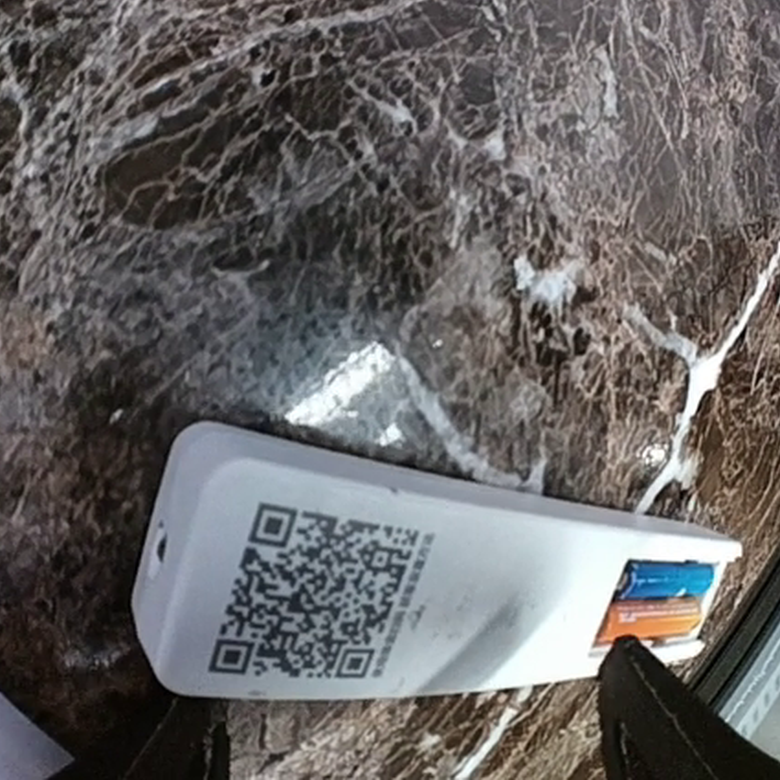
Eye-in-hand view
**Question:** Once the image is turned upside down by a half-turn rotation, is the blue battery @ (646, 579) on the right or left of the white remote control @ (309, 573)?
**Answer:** Left

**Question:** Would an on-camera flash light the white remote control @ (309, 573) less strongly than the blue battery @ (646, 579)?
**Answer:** No

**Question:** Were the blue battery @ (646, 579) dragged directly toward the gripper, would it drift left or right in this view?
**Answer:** Left

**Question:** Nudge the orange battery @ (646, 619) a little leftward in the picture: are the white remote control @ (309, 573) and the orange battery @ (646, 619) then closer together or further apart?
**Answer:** Closer together

